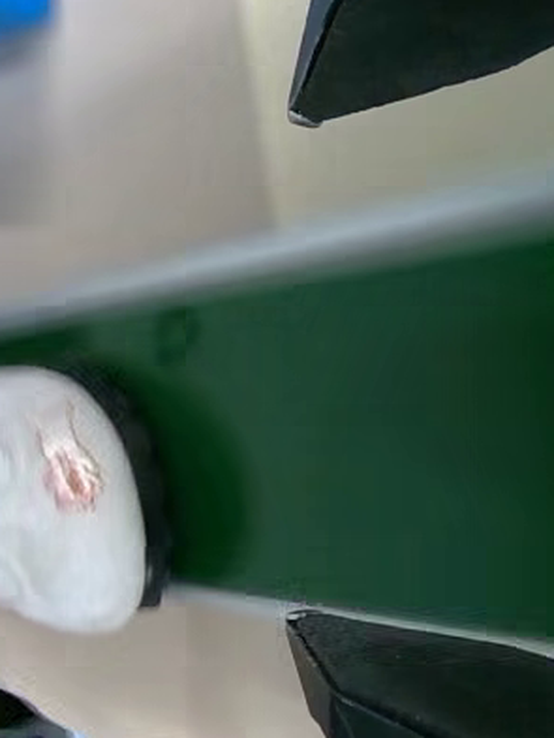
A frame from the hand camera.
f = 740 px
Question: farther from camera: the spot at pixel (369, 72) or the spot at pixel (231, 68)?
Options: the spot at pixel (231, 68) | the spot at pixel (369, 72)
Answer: the spot at pixel (231, 68)

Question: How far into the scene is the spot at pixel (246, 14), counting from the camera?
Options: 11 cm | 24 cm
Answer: 24 cm

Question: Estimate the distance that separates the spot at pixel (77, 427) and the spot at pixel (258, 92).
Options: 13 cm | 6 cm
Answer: 13 cm

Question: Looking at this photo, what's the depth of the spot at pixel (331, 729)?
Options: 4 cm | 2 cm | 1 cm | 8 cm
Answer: 8 cm

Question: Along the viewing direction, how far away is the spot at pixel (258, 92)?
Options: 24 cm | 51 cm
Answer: 24 cm

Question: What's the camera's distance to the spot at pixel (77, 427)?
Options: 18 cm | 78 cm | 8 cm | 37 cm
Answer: 18 cm

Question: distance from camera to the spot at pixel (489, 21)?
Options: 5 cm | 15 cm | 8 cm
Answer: 8 cm

